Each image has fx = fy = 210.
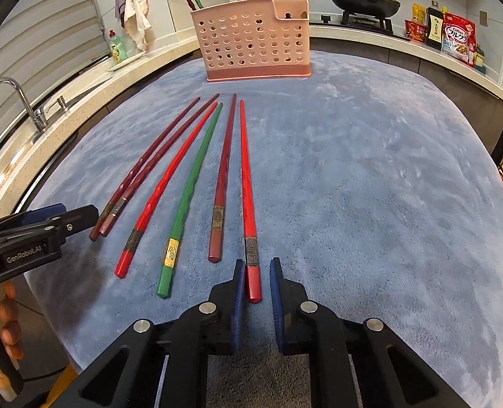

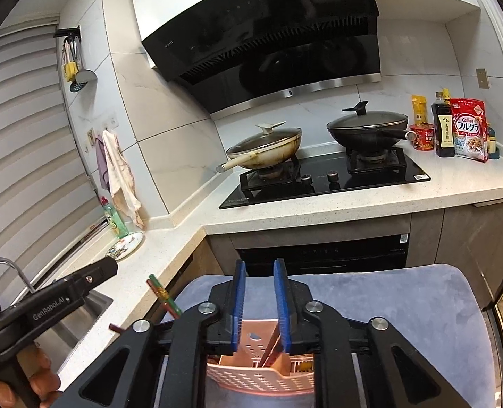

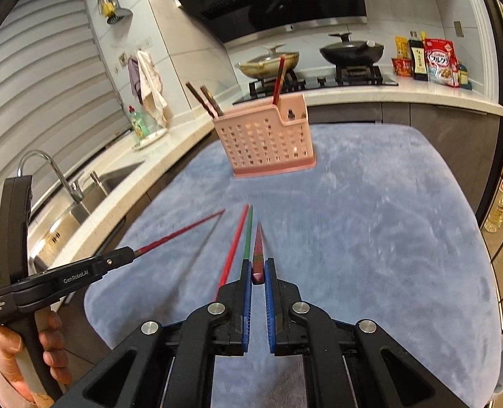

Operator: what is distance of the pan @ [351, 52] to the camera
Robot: 0.667 m or so.
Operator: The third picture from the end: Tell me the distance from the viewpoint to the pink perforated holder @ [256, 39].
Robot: 0.264 m or so.
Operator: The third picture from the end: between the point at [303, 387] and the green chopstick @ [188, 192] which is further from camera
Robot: The green chopstick @ [188, 192] is the farther one.
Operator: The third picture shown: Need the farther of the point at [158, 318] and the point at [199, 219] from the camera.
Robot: That's the point at [199, 219].
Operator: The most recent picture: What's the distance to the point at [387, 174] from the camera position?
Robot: Roughly 0.343 m from the viewpoint.
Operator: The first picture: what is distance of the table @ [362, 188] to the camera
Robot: Its depth is about 0.148 m.
